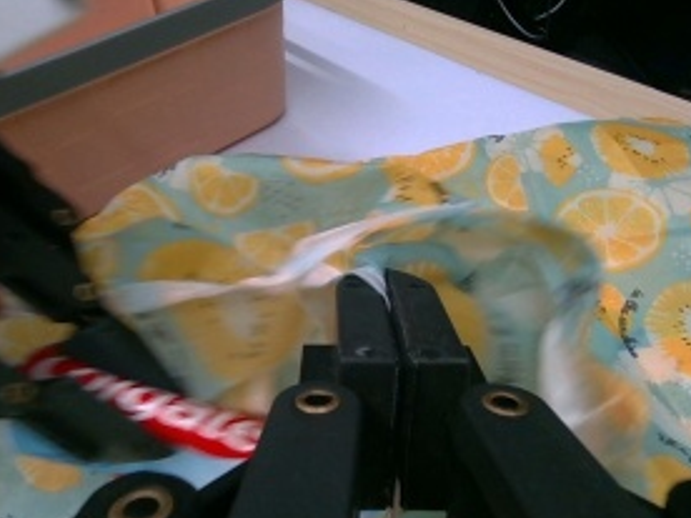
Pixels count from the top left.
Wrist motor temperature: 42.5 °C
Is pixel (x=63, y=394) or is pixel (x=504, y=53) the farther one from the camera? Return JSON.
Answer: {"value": "pixel (x=504, y=53)"}
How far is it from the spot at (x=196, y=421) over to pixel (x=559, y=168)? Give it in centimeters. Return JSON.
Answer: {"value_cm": 22.2}
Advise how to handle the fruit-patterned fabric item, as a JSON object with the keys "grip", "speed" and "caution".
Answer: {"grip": "pinch the edge lightly but firmly", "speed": "slow", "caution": "avoid snagging or pulling nearby items along with the fabric"}
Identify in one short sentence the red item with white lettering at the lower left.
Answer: It looks like Colgate toothpaste packaging.
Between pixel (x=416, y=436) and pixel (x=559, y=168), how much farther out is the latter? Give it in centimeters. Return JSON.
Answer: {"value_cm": 20.5}
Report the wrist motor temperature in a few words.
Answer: 42.5 °C
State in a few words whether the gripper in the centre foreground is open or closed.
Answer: Closed, or nearly so.
